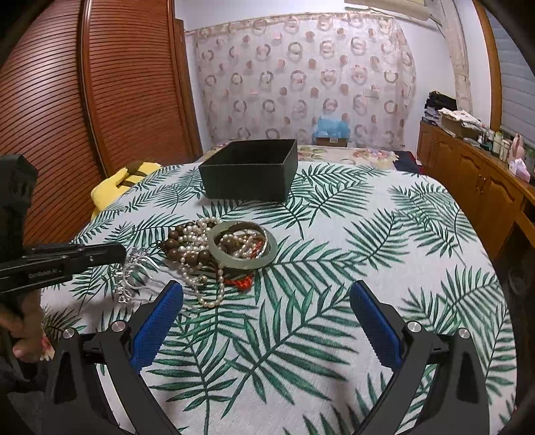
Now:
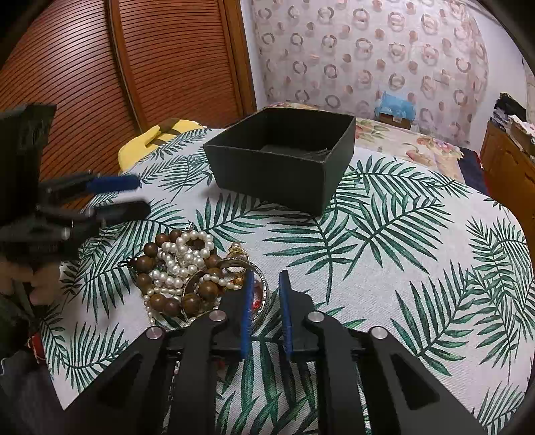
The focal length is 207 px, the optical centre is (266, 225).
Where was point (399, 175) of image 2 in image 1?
[332, 172]
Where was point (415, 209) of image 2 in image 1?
[346, 188]
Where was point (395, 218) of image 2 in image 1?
[333, 194]
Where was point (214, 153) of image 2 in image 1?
[207, 171]
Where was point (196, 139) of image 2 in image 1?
[172, 173]
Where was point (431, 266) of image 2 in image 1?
[363, 212]
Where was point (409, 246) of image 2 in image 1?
[346, 206]
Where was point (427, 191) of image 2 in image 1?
[354, 178]
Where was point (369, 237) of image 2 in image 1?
[318, 206]
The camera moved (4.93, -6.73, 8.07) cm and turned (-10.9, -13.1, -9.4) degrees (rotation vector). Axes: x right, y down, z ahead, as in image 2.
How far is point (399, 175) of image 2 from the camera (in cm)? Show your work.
Match in image 1: (332, 172)
Lens distortion: too large to triangulate
Depth by eye ≈ 20.6 cm
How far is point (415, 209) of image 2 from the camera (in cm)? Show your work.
Match in image 1: (346, 188)
Lens distortion: too large to triangulate
Depth by eye ≈ 16.7 cm
